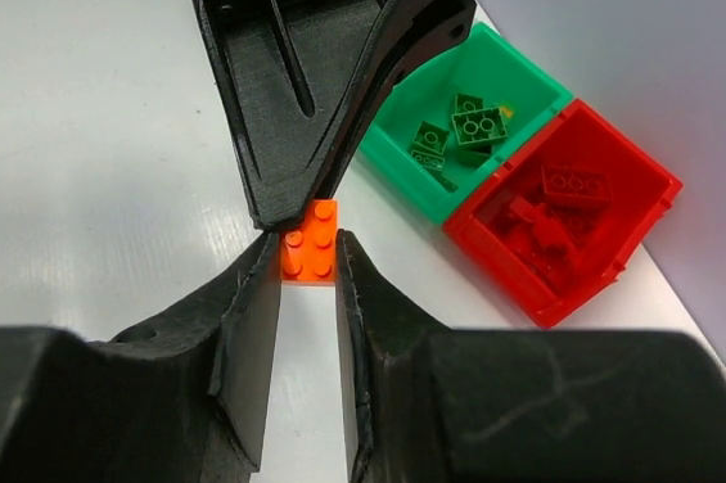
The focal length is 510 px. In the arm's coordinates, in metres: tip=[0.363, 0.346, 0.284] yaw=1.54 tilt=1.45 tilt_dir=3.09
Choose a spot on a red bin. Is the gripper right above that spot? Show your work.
Red bin: at (650, 172)
Spot straight below the gripper: (264, 397)
Error right in the picture ≈ 0.326 m
Error up in the picture ≈ 0.184 m
Picture right, in the arm's axes = (cos(yaw), sin(yaw)) = (cos(1.54), sin(1.54)) = (0.031, 1.000)
Picture up, in the arm's axes = (-sin(yaw), cos(yaw)) = (-1.000, 0.031)
Move = error right × picture right + error up × picture up = 0.326 × (0.031, 1.000) + 0.184 × (-1.000, 0.031) = (-0.174, 0.332) m
New position = tip + move = (0.363, 0.346) + (-0.174, 0.332) = (0.189, 0.678) m
Length of the move = √((-0.174)² + 0.332²) = 0.375 m
Lined up (within 0.02 m)? 0.375 ≥ 0.02, so no
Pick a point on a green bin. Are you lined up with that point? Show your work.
Green bin: at (517, 66)
Spot straight below the gripper: (264, 397)
Error right in the picture ≈ 0.221 m
Error up in the picture ≈ 0.296 m
Picture right, in the arm's axes = (cos(yaw), sin(yaw)) = (cos(1.54), sin(1.54)) = (0.031, 1.000)
Picture up, in the arm's axes = (-sin(yaw), cos(yaw)) = (-1.000, 0.031)
Move = error right × picture right + error up × picture up = 0.221 × (0.031, 1.000) + 0.296 × (-1.000, 0.031) = (-0.289, 0.230) m
New position = tip + move = (0.363, 0.346) + (-0.289, 0.230) = (0.074, 0.576) m
Length of the move = √((-0.289)² + 0.230²) = 0.369 m
Lined up (within 0.02 m)? 0.369 ≥ 0.02, so no
